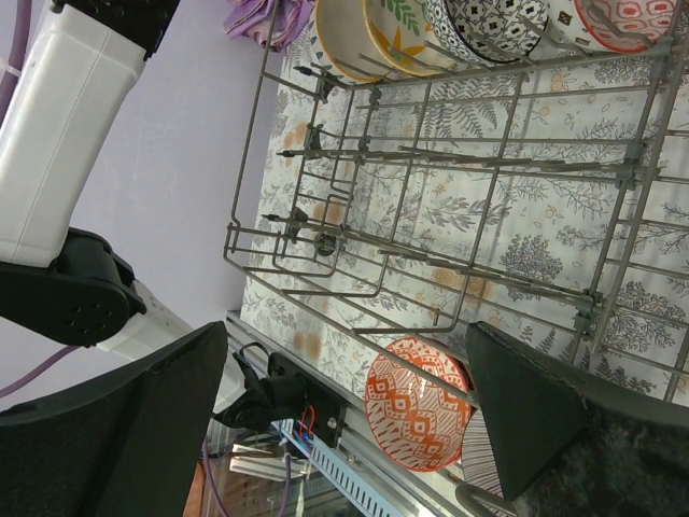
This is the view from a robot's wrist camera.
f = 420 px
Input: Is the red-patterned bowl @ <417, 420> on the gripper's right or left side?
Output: right
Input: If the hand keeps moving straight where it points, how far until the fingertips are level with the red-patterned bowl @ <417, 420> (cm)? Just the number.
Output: 7.1
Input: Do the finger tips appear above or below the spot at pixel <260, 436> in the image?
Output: above
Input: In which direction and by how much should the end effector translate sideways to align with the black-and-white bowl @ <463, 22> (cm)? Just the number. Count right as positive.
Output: +9.9
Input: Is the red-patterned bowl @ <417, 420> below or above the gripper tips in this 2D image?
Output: below
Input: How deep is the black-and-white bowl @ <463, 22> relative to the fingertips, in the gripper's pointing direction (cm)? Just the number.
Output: 31.0
